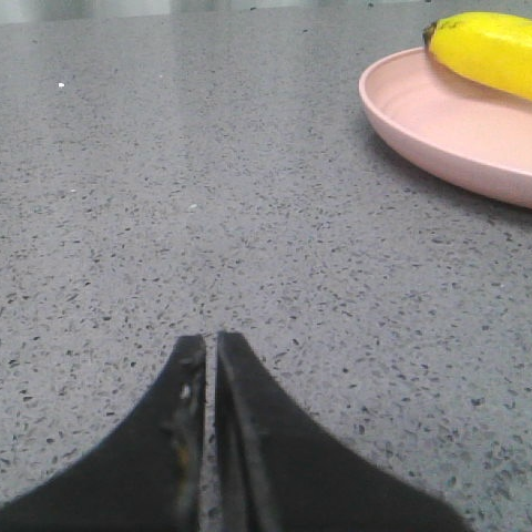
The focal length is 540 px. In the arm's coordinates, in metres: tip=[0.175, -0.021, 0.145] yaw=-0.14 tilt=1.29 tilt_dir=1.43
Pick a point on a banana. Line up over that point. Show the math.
Banana: at (500, 51)
Spot straight below the gripper: (201, 503)
Gap right in the picture ≈ 0.171 m
Gap up in the picture ≈ 0.248 m
Picture right, in the arm's axes = (cos(yaw), sin(yaw)) = (cos(-0.14), sin(-0.14)) = (0.990, -0.140)
Picture up, in the arm's axes = (-sin(yaw), cos(yaw)) = (0.140, 0.990)
Move = gap right * picture right + gap up * picture up = 0.171 * (0.990, -0.140) + 0.248 * (0.140, 0.990) = (0.204, 0.222) m
Target = tip + move = (0.175, -0.021) + (0.204, 0.222) = (0.379, 0.201) m
Length of the move = sqrt(0.204^2 + 0.222^2) = 0.301 m
Lined up to begin with (within 0.02 m)? 0.301 >= 0.02, so no
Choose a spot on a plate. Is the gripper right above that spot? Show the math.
Plate: at (450, 122)
Spot straight below the gripper: (201, 503)
Gap right in the picture ≈ 0.148 m
Gap up in the picture ≈ 0.234 m
Picture right, in the arm's axes = (cos(yaw), sin(yaw)) = (cos(-0.14), sin(-0.14)) = (0.990, -0.140)
Picture up, in the arm's axes = (-sin(yaw), cos(yaw)) = (0.140, 0.990)
Move = gap right * picture right + gap up * picture up = 0.148 * (0.990, -0.140) + 0.234 * (0.140, 0.990) = (0.179, 0.211) m
Target = tip + move = (0.175, -0.021) + (0.179, 0.211) = (0.354, 0.190) m
Length of the move = sqrt(0.179^2 + 0.211^2) = 0.277 m
Lined up (within 0.02 m)? 0.277 >= 0.02, so no
